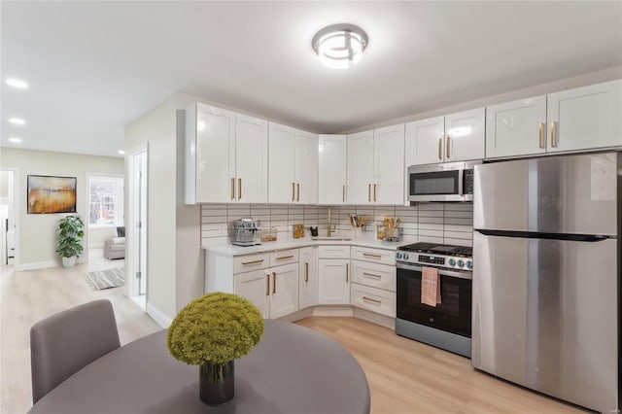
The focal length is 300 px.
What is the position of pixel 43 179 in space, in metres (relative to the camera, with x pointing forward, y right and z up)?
(6.06, -5.47, 0.57)

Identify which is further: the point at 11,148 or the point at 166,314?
the point at 11,148

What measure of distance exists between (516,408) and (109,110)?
15.9 ft

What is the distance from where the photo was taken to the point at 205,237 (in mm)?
3219

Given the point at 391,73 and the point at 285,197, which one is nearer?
the point at 391,73

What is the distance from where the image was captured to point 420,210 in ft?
11.7

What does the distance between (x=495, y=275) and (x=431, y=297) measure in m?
0.64

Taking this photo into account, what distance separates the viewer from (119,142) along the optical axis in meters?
5.46

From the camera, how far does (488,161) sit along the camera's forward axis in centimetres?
275

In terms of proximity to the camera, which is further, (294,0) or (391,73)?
(391,73)

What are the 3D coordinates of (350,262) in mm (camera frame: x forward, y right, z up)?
(3602, 478, -678)

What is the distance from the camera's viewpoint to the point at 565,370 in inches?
81.3

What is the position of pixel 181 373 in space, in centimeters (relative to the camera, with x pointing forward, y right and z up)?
(101, -44, -57)

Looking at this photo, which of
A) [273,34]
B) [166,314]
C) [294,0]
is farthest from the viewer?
[166,314]

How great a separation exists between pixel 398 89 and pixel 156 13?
210 cm

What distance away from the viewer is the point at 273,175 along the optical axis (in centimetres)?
345

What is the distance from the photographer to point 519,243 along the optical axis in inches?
88.7

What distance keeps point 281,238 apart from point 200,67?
2239 mm

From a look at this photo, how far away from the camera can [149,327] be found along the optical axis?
3.29 meters

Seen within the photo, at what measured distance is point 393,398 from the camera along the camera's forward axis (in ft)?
6.98

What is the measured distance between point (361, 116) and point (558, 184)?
2.22 m

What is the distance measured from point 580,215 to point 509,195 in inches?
17.0

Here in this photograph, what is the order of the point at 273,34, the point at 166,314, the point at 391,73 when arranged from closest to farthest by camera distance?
the point at 273,34 → the point at 391,73 → the point at 166,314
